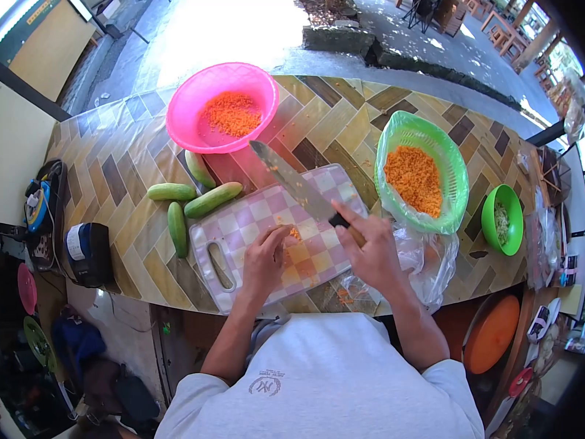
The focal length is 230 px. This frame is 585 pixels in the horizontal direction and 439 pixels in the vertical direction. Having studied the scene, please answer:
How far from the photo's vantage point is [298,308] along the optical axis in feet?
1.450

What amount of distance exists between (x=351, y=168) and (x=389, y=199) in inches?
5.99

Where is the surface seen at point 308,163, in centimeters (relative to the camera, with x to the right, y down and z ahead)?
(3.5, -12.4, 48.5)

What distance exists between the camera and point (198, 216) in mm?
444

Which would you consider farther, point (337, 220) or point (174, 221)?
point (174, 221)

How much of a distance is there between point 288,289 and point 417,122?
0.430 m

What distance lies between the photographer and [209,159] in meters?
0.477

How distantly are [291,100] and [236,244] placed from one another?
371 mm

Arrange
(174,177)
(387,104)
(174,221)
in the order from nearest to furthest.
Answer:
(174,221) → (174,177) → (387,104)

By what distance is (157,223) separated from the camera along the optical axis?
453 millimetres

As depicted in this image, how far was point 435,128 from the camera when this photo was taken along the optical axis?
380 millimetres

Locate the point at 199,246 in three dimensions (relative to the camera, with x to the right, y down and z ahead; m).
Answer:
(-0.192, 0.058, 0.438)

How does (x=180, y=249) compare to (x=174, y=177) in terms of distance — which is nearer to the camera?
(x=180, y=249)

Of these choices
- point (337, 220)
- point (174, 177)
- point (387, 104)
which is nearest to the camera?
point (337, 220)

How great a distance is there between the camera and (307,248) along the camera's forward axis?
44.7 centimetres

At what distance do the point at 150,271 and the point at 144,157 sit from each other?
0.294 meters

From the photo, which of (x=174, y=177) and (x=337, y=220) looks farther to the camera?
(x=174, y=177)

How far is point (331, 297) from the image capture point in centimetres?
44.1

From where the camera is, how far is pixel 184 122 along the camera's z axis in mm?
461

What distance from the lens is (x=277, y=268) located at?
14.74 inches

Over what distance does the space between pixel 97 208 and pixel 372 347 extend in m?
0.722

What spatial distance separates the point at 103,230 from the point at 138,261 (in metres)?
0.135

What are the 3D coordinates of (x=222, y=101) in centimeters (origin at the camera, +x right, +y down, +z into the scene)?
(-17.2, -30.1, 49.4)
